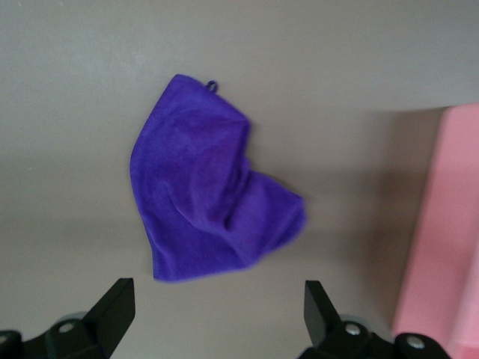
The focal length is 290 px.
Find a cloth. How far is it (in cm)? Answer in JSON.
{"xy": [213, 213], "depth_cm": 27.8}
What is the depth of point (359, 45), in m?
0.300
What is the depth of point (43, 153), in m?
0.325
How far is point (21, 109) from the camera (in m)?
0.315
